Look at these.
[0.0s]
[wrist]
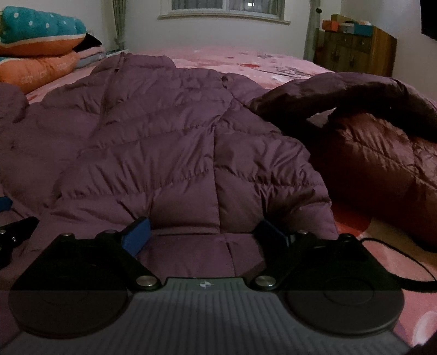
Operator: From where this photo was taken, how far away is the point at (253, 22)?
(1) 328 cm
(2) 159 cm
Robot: 2
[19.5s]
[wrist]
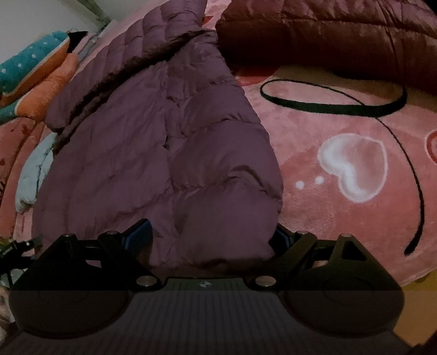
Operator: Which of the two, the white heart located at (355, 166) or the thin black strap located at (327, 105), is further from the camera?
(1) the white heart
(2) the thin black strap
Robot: 2
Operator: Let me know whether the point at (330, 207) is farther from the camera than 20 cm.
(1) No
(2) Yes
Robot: 1
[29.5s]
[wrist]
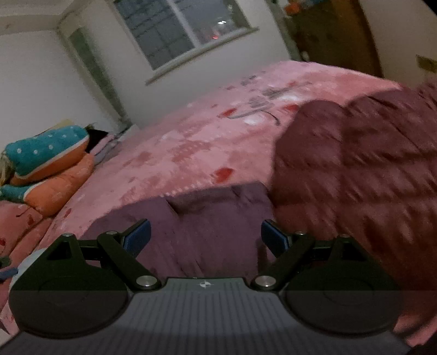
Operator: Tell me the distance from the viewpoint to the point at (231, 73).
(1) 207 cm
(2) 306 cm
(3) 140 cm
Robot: 1
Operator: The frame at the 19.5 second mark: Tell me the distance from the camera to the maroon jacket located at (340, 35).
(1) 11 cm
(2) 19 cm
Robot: 1
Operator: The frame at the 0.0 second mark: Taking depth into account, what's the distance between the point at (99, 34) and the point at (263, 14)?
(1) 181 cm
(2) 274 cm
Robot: 1
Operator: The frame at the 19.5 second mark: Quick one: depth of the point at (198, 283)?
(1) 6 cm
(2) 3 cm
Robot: 1
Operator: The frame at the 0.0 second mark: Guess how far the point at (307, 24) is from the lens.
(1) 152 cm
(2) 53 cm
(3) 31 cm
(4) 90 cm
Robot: 1
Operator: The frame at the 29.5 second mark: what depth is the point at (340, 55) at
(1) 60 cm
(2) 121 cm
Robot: 2
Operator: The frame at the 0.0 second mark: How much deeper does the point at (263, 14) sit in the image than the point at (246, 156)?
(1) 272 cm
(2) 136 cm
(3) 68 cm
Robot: 2
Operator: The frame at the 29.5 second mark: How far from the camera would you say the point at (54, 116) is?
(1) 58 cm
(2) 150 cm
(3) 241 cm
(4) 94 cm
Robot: 2
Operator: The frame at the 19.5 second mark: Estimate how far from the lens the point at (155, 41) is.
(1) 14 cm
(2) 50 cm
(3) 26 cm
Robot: 3
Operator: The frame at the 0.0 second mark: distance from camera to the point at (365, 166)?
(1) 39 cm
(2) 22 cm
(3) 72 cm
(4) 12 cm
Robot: 4
